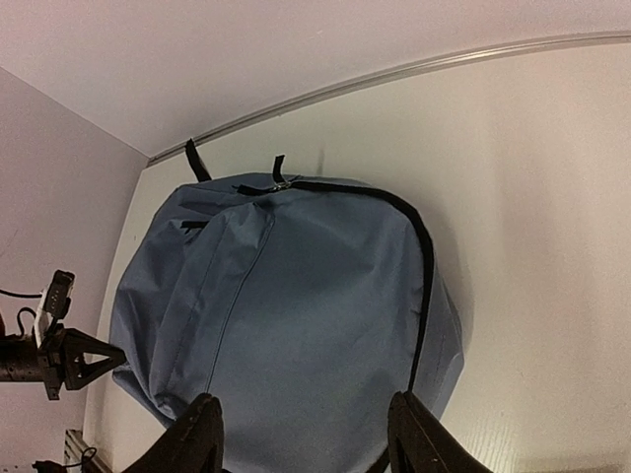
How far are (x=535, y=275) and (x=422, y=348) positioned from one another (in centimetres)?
13.5

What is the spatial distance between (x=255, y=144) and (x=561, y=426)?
0.57 m

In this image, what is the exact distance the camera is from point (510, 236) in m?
0.29

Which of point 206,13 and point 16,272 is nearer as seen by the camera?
point 206,13

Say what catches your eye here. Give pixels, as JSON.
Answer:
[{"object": "bag", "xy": [297, 306]}]

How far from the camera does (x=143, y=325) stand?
356 millimetres

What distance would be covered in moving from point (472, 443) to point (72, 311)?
2.662 ft

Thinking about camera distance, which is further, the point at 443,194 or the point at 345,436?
the point at 443,194

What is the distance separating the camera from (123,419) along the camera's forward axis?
519 millimetres

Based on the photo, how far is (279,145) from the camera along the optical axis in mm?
525

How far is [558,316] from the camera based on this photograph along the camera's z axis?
0.24m

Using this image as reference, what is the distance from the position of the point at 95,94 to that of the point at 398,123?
64.4 cm

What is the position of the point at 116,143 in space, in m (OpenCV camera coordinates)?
(-0.509, -0.249, 0.782)

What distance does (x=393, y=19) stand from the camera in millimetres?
383

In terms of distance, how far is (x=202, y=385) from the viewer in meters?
0.31

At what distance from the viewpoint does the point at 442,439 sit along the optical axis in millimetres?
65

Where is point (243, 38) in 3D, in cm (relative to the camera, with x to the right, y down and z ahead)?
(-10.0, -30.4, 45.4)

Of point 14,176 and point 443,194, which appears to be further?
point 14,176
